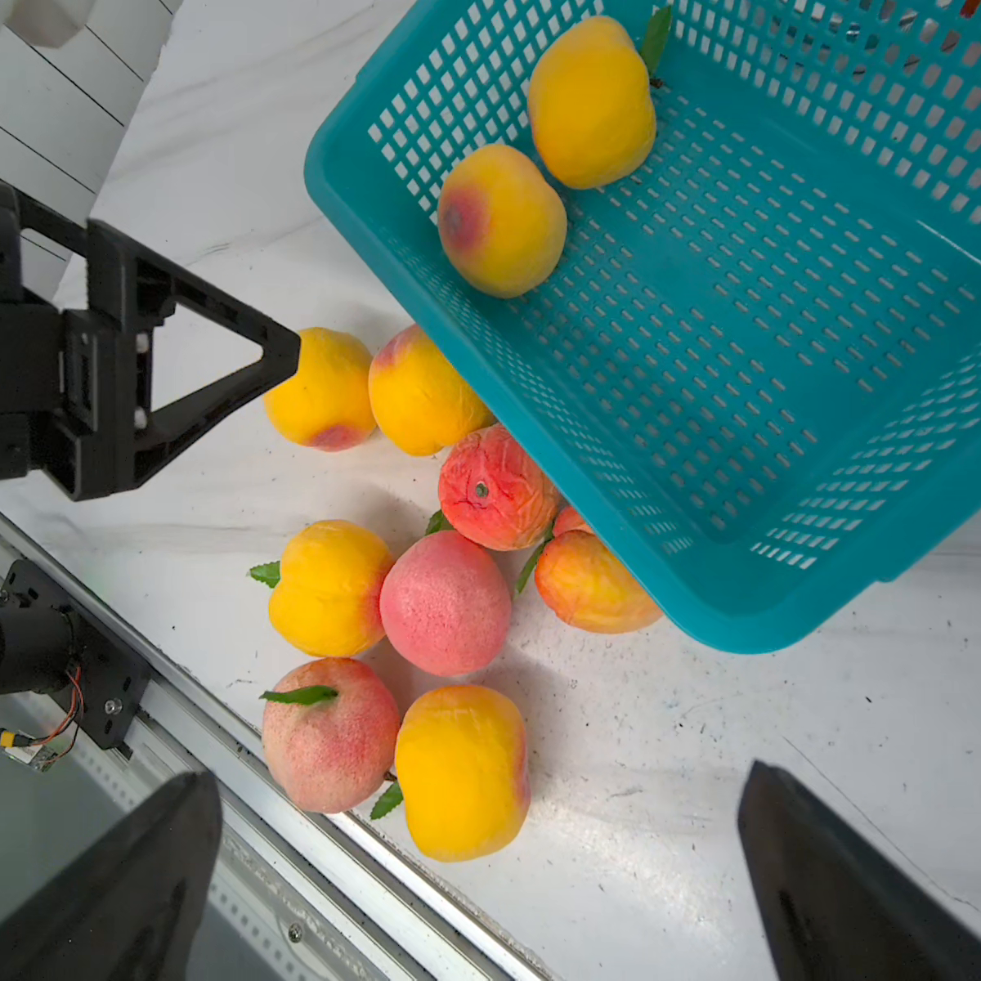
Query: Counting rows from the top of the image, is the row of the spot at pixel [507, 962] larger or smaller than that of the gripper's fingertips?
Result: larger
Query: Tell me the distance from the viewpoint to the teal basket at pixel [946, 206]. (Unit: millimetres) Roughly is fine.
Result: 279 millimetres
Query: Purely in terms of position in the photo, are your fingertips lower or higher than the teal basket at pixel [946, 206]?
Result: lower
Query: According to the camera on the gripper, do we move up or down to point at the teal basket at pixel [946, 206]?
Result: up
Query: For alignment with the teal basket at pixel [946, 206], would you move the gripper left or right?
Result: right
